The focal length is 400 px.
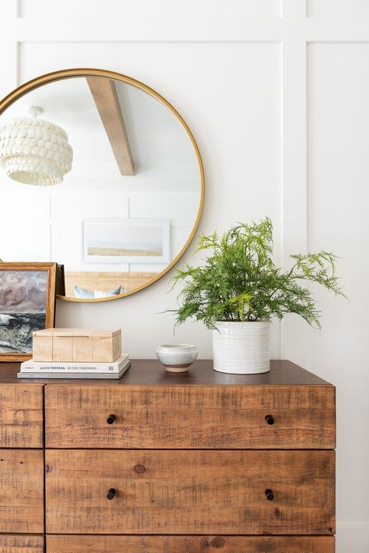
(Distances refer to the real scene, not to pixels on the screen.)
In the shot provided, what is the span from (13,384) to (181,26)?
147 cm

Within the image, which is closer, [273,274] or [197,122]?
[273,274]

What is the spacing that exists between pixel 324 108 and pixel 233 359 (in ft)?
3.60

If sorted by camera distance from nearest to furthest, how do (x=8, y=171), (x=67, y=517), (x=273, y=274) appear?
(x=67, y=517)
(x=273, y=274)
(x=8, y=171)

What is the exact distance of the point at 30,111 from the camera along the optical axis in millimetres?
1598

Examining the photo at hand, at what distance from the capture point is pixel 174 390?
1.11 meters

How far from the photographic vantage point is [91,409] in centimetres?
112

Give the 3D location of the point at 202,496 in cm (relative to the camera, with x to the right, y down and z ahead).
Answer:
(5, 61, 111)

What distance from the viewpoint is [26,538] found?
1114mm

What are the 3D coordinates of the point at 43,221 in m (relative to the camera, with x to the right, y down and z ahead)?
(-0.56, -0.22, 1.59)

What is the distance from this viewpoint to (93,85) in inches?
62.9

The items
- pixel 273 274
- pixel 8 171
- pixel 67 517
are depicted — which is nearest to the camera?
pixel 67 517

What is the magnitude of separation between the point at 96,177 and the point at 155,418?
3.17ft

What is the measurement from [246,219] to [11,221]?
95 centimetres

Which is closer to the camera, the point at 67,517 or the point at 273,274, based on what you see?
the point at 67,517

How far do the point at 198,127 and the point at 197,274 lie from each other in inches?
26.3

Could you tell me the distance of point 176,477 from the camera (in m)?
1.11

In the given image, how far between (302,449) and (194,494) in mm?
328

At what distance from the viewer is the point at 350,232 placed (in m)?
1.62

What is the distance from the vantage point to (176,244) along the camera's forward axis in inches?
62.5

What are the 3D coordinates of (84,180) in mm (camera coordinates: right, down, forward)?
(-400, -383, 1595)

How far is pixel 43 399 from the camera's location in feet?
3.69

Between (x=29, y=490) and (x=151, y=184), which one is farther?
(x=151, y=184)
